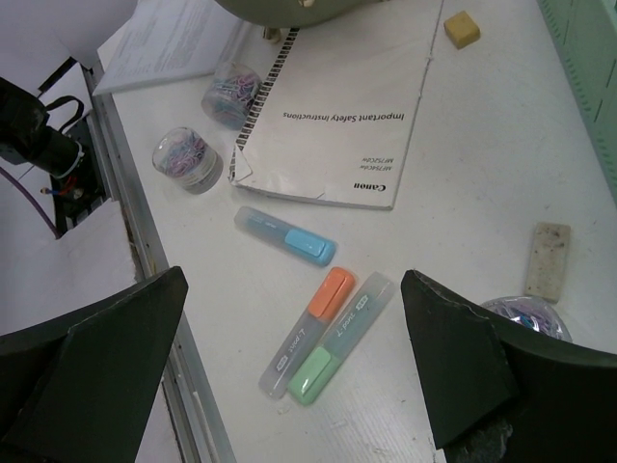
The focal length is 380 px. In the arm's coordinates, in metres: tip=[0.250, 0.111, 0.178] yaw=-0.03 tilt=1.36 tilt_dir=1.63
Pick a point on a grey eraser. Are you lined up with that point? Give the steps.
Grey eraser: at (547, 249)
Where the gripper would land, going straight down: (388, 347)
Gap right in the image: about 0.117 m
Gap up in the image: about 0.056 m
Image right, in the arm's axes = (cos(yaw), sin(yaw)) = (cos(-0.03), sin(-0.03)) = (1.000, -0.030)
Image up, in the arm's axes = (-sin(yaw), cos(yaw)) = (0.030, 1.000)
Move = gap right * image right + gap up * image up = 0.117 * (1.000, -0.030) + 0.056 * (0.030, 1.000) = (0.119, 0.052) m
New position = tip + move = (0.250, 0.111) + (0.119, 0.052) = (0.369, 0.163) m
Length of the move = sqrt(0.119^2 + 0.052^2) = 0.130 m
Lined up (within 0.02 m)? 0.130 >= 0.02, so no
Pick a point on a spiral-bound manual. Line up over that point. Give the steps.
Spiral-bound manual: at (337, 116)
Where the gripper would land, going straight down: (388, 347)
Gap right in the image: about -0.030 m
Gap up in the image: about 0.233 m
Image right, in the arm's axes = (cos(yaw), sin(yaw)) = (cos(-0.03), sin(-0.03)) = (1.000, -0.030)
Image up, in the arm's axes = (-sin(yaw), cos(yaw)) = (0.030, 1.000)
Move = gap right * image right + gap up * image up = -0.030 * (1.000, -0.030) + 0.233 * (0.030, 1.000) = (-0.023, 0.234) m
New position = tip + move = (0.250, 0.111) + (-0.023, 0.234) = (0.227, 0.345) m
Length of the move = sqrt((-0.023)^2 + 0.234^2) = 0.235 m
Lined up before the move (within 0.02 m)? 0.235 >= 0.02, so no
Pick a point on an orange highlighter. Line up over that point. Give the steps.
Orange highlighter: at (310, 329)
Where the gripper would land, going straight down: (388, 347)
Gap right in the image: about -0.062 m
Gap up in the image: about 0.018 m
Image right, in the arm's axes = (cos(yaw), sin(yaw)) = (cos(-0.03), sin(-0.03)) = (1.000, -0.030)
Image up, in the arm's axes = (-sin(yaw), cos(yaw)) = (0.030, 1.000)
Move = gap right * image right + gap up * image up = -0.062 * (1.000, -0.030) + 0.018 * (0.030, 1.000) = (-0.061, 0.020) m
New position = tip + move = (0.250, 0.111) + (-0.061, 0.020) = (0.189, 0.131) m
Length of the move = sqrt((-0.061)^2 + 0.020^2) = 0.064 m
Lined up before the move (within 0.02 m)? 0.064 >= 0.02, so no
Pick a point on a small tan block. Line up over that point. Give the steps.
Small tan block: at (461, 27)
Where the gripper would land, going straight down: (388, 347)
Gap right in the image: about 0.100 m
Gap up in the image: about 0.288 m
Image right, in the arm's axes = (cos(yaw), sin(yaw)) = (cos(-0.03), sin(-0.03)) = (1.000, -0.030)
Image up, in the arm's axes = (-sin(yaw), cos(yaw)) = (0.030, 1.000)
Move = gap right * image right + gap up * image up = 0.100 * (1.000, -0.030) + 0.288 * (0.030, 1.000) = (0.109, 0.285) m
New position = tip + move = (0.250, 0.111) + (0.109, 0.285) = (0.359, 0.396) m
Length of the move = sqrt(0.109^2 + 0.285^2) = 0.305 m
Lined up before the move (within 0.02 m)? 0.305 >= 0.02, so no
